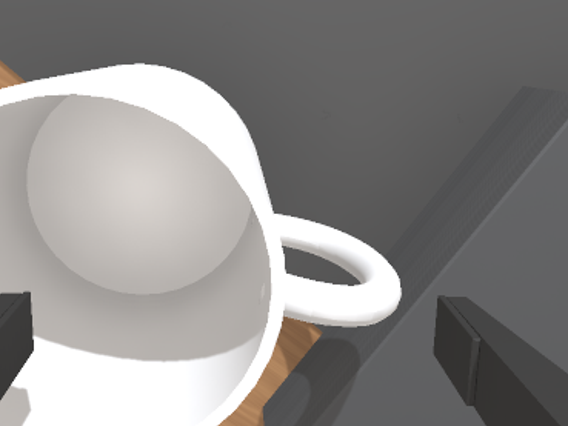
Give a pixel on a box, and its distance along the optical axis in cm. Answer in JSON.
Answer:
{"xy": [553, 274], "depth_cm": 21.0}

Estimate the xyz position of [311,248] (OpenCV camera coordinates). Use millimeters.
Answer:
(9, 11, 216)

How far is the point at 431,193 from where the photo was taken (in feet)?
0.812

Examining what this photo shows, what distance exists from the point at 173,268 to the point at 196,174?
36mm

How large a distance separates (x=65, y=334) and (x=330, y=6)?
0.137 metres

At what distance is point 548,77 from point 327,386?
13.1cm

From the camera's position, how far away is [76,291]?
0.228 meters

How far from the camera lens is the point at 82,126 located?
227 millimetres

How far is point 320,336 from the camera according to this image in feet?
0.840

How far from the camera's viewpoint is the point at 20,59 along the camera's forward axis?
22.4cm

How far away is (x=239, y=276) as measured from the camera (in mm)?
207

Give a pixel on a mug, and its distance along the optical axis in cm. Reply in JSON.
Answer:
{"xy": [108, 260], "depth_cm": 24.0}

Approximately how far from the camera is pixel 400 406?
0.711 feet

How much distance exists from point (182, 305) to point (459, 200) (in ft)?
0.322

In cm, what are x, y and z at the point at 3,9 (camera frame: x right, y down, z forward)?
(-9.4, -6.8, 22.0)

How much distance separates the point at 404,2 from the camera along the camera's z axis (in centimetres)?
23.1
